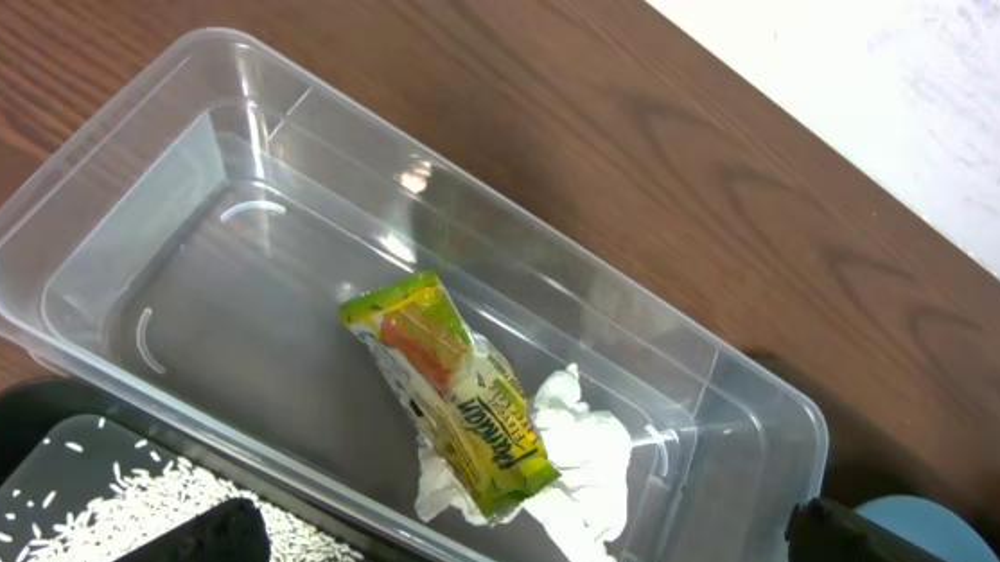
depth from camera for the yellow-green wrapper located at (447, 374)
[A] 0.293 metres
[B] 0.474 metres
A
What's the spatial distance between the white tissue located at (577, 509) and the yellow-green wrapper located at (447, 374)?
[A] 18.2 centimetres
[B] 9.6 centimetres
B
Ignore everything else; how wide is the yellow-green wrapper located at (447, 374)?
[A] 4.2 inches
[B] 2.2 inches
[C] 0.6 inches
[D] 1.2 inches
B
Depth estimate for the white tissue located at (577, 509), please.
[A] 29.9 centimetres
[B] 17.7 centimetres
A
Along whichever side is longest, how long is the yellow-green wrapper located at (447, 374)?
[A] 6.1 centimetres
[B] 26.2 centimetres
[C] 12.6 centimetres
C
